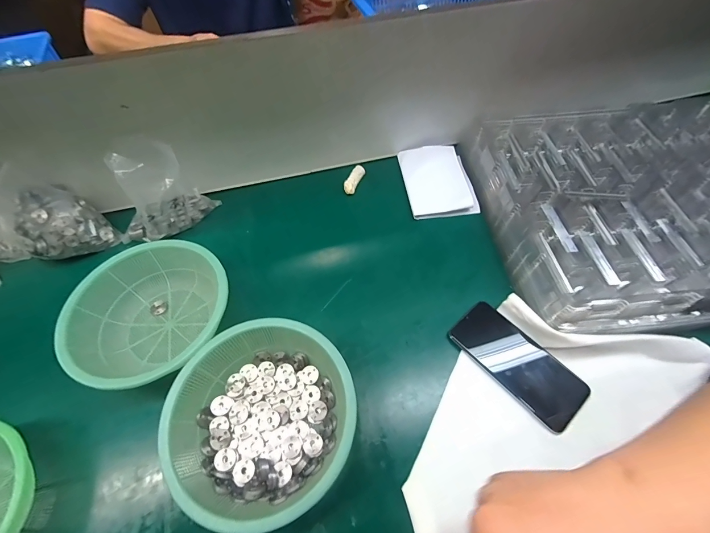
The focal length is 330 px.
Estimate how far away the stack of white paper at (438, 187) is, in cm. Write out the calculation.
Endpoints: (428, 146), (447, 216)
True span ≈ 12.5 cm
Span in the image = √((447 − 428)² + (216 − 146)²) = 73 px
Distance from the camera = focal length × true span / span in the image = 330 × 12.5 / 73 = 56.5 cm
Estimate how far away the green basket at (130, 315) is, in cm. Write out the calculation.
Endpoints: (59, 315), (223, 315)
True span ≈ 20.7 cm
Span in the image = 223 − 59 = 164 px
Distance from the camera = focal length × true span / span in the image = 330 × 20.7 / 164 = 41.7 cm
